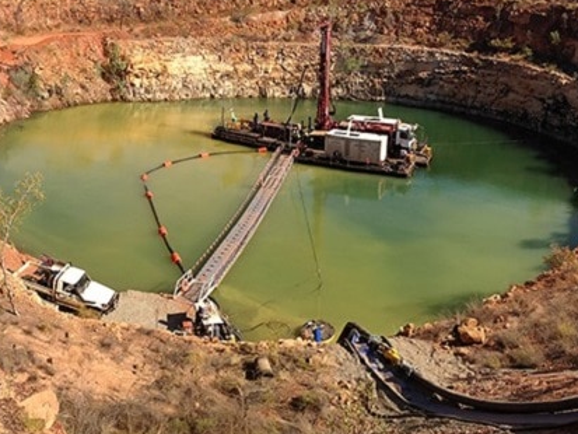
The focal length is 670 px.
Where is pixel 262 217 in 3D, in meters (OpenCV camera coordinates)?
(-1.02, 0.03, 25.30)

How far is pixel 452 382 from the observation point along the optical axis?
44.3 ft

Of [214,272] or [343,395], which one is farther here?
[214,272]

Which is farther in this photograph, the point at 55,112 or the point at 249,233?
the point at 55,112

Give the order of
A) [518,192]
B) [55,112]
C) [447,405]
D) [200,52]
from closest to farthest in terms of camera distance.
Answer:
[447,405] < [518,192] < [55,112] < [200,52]

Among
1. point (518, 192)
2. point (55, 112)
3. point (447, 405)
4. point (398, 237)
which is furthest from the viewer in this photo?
point (55, 112)

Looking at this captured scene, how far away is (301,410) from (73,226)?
1423cm

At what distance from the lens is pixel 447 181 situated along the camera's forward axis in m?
31.4

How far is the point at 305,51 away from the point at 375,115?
792 centimetres

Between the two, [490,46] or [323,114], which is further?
[490,46]

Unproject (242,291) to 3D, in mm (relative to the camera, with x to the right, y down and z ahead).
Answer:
(-1377, 2222, 19767)

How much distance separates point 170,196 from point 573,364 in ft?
56.9

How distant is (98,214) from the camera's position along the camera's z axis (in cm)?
2453

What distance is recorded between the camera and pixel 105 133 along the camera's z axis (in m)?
36.0

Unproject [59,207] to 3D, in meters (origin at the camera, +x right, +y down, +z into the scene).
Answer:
(-8.71, -0.34, 24.84)

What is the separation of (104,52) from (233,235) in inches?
1029

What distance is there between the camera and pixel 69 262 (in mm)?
20362

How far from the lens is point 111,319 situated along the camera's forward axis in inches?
632

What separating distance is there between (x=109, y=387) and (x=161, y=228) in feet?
40.5

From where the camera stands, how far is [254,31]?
48927mm

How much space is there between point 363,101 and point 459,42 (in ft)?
26.0

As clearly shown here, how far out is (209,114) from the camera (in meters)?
41.4

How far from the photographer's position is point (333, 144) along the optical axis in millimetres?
32252
